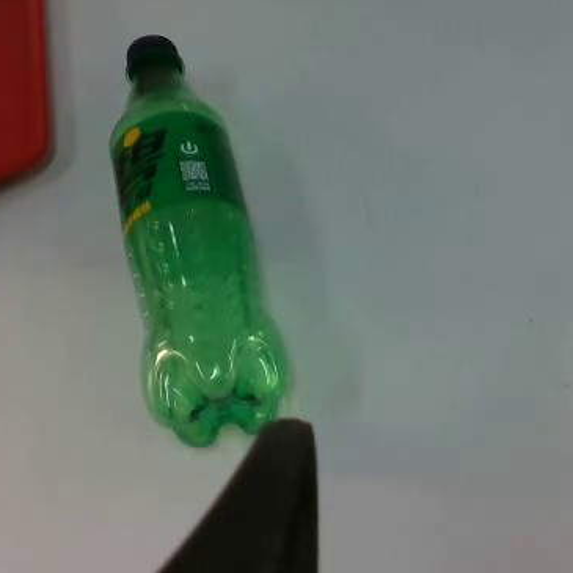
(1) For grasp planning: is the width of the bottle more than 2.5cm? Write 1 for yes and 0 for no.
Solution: 1
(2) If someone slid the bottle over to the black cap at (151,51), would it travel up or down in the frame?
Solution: up
